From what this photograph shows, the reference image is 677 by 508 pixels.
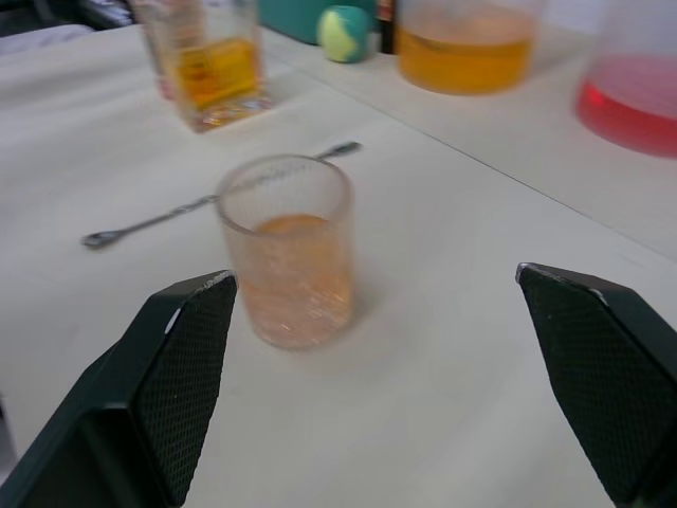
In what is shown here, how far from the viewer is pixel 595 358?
0.073m

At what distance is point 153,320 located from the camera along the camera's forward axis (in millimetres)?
68

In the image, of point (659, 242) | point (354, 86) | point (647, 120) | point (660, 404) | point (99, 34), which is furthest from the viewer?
point (99, 34)

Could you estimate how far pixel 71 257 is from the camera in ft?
0.966

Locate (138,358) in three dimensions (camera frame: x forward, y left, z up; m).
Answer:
(0.061, 0.030, -0.016)

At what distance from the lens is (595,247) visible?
29.4 cm

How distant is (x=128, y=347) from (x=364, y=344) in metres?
0.193

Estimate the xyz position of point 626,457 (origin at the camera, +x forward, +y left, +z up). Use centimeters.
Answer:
(6.6, -4.6, -3.3)

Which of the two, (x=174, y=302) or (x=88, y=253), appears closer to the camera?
(x=174, y=302)

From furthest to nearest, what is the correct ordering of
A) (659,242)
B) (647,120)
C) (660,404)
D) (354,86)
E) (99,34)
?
(99,34) → (354,86) → (647,120) → (659,242) → (660,404)

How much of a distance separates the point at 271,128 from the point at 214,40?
0.093 meters

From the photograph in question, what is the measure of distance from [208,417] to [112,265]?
24.7cm

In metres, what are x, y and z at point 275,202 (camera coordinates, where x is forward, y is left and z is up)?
(0.234, 0.035, 0.027)

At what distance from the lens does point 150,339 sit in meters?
0.064

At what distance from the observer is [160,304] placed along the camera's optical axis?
0.071 metres

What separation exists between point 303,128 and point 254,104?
0.062 m

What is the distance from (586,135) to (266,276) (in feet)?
1.216

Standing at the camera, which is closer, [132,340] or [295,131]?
[132,340]

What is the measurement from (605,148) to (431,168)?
17.4 cm

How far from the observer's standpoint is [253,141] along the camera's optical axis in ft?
1.333

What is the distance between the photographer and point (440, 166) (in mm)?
369

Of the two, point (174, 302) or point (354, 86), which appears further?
point (354, 86)

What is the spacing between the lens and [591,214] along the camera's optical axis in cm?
31.9
